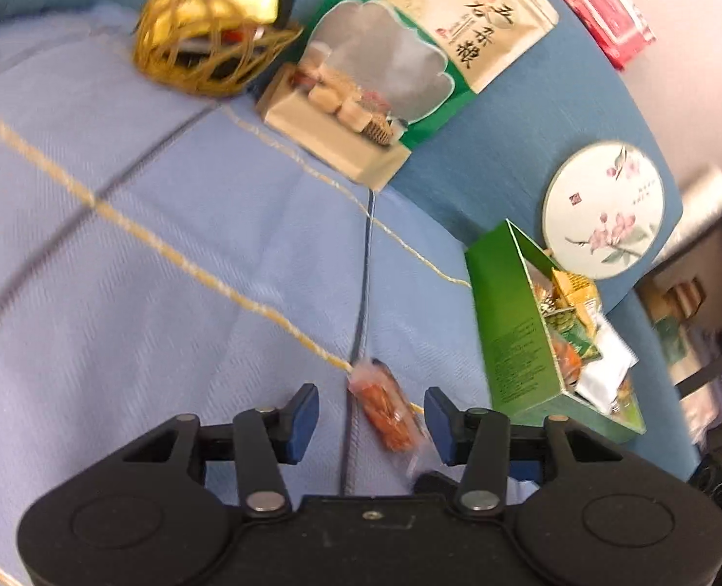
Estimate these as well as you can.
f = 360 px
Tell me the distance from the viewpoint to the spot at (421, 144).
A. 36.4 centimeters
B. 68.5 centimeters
A
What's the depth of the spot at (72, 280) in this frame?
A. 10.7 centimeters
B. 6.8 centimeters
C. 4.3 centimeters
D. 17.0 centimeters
A
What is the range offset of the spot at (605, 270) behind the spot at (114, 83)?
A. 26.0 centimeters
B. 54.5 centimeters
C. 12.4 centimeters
A
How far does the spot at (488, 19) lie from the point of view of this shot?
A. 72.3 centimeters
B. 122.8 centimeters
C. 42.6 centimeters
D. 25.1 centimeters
D
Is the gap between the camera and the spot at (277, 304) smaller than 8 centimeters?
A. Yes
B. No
B
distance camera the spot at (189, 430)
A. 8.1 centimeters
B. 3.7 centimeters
A
